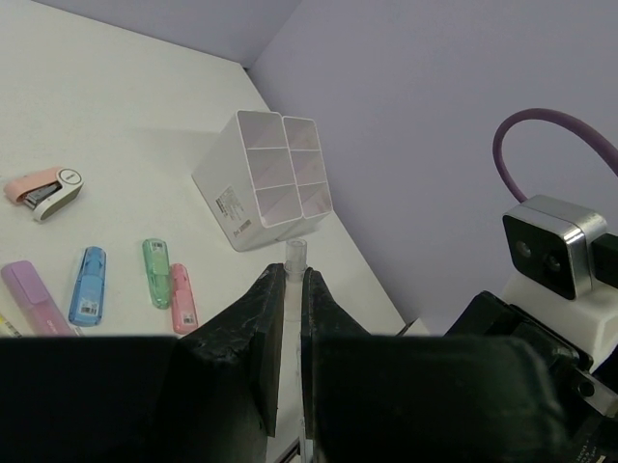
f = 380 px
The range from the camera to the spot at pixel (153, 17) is 65.8 cm.
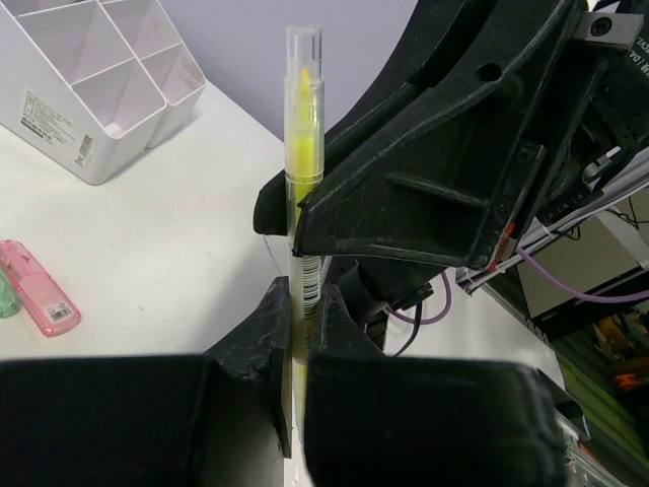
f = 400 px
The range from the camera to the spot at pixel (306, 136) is 9.5 cm.
